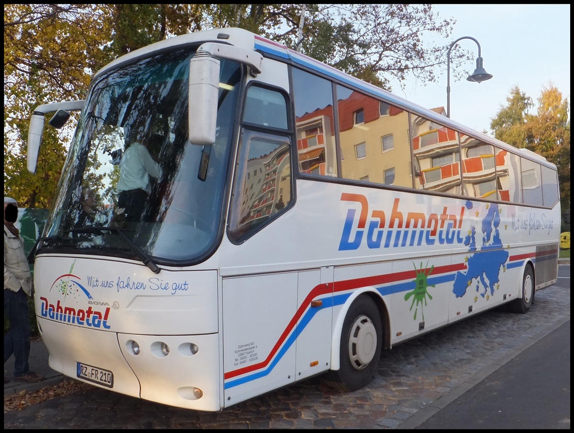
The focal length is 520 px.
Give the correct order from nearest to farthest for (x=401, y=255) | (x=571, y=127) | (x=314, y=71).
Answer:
(x=314, y=71), (x=401, y=255), (x=571, y=127)

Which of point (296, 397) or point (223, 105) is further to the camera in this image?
point (296, 397)

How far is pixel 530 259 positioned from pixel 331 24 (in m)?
8.73

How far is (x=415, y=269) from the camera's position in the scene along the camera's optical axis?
7.18m

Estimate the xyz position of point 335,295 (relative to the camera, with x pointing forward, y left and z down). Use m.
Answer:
(5.59, -0.51, 0.85)

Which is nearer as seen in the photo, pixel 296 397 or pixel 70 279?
pixel 70 279

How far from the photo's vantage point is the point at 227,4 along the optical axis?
12.1 meters

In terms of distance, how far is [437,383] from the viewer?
6.38 m

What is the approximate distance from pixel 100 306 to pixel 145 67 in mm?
2271

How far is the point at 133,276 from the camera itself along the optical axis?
4.26 metres

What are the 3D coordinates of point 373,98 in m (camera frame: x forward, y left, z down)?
(6.70, -1.11, -1.51)

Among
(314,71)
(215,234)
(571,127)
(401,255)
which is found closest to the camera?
(215,234)

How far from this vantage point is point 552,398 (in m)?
5.82

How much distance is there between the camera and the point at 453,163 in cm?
851

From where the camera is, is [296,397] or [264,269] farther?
[296,397]

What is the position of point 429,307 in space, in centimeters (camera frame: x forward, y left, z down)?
(750, -205, 130)

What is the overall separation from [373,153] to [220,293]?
3152mm

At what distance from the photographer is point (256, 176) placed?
4.72m

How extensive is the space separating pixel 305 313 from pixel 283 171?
1409 millimetres

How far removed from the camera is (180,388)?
4270 millimetres

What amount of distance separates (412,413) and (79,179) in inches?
160

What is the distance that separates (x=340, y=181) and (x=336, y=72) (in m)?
1.33

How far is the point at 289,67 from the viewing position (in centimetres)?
525
